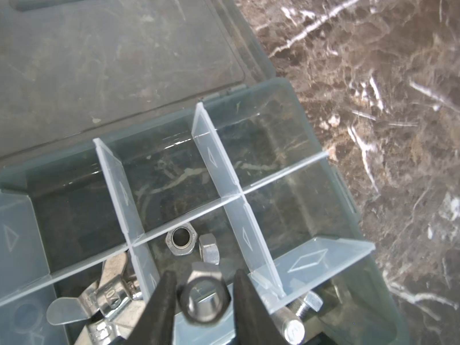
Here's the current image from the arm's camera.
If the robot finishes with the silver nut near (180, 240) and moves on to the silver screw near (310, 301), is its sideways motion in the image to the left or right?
right

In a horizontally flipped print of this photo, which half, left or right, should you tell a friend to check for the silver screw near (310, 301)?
left

